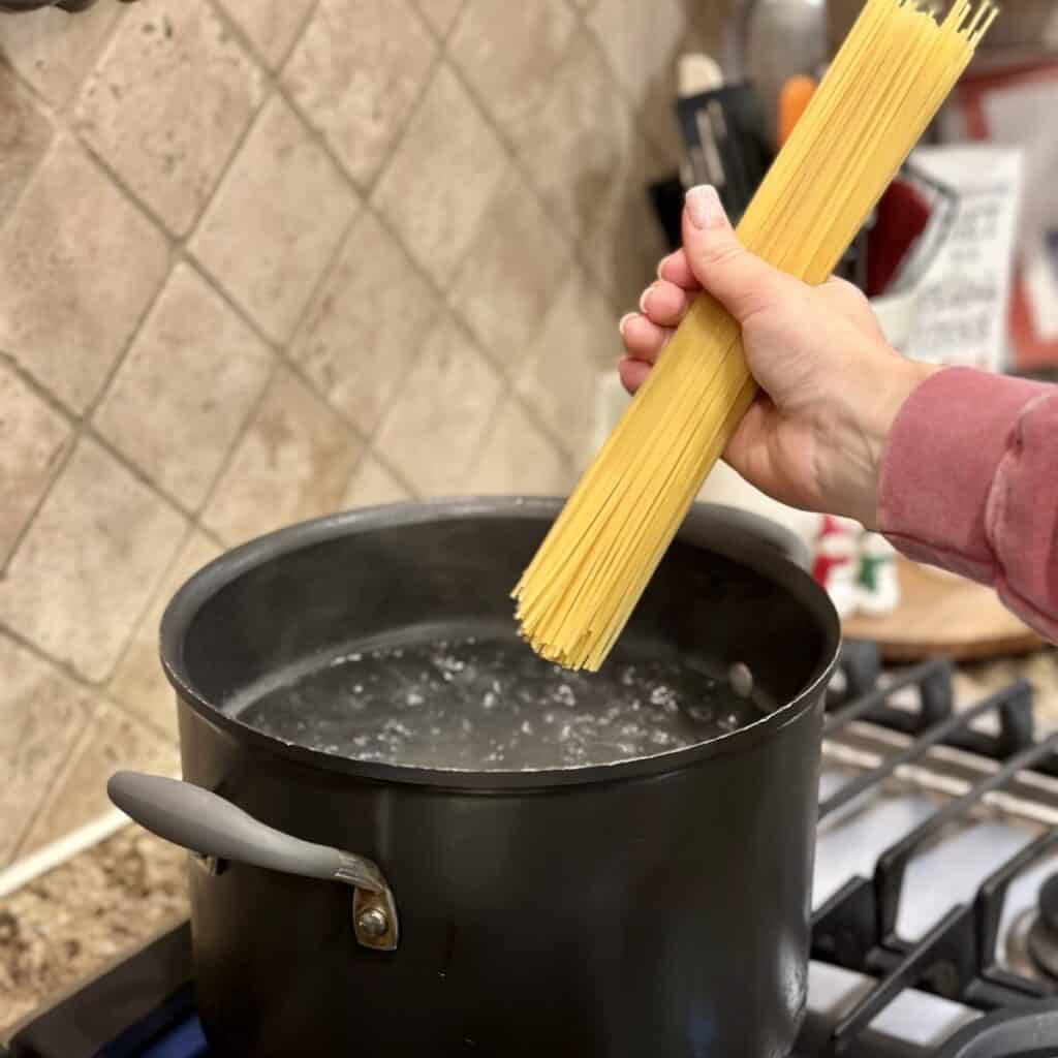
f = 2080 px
Question: Let me know the depth of the ribbed cuff. I need it in centimeters. A rough figure will do.
Answer: That's 72 cm.

Question: Looking at this photo, what's the depth of the gray pot handle in centimeters? A rough figure will do.
Answer: It's roughly 70 cm from the lens.

Question: What's the distance from my viewpoint to point <507, 641> in centimeters? A rough figure will do.
Answer: It's 94 cm away.

Question: How far back from the lens is point <51, 323> in centimeters? A rough figure will do.
Answer: The depth is 91 cm.

Question: please estimate depth for point <294, 560>
I need it in centimeters. A rough figure will do.
Answer: About 87 cm.

Question: What depth does the camera see point <529, 702> at in centimeters? A rough figure will do.
Answer: Approximately 89 cm.

Question: how far apart point <507, 641> and the gray pot handle at <253, 845>
I need it in centimeters. A rough figure will do.
Answer: Close to 26 cm.

